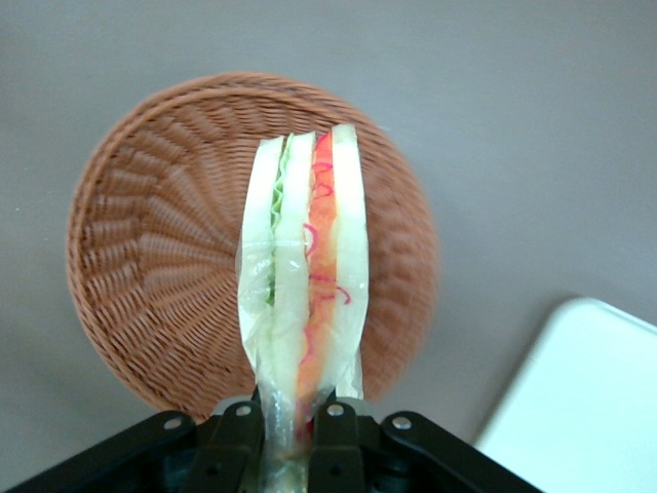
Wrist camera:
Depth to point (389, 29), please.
32.9 centimetres
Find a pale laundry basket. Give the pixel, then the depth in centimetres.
no pale laundry basket in this image
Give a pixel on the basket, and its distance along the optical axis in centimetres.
(155, 266), 35.8 centimetres
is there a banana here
no
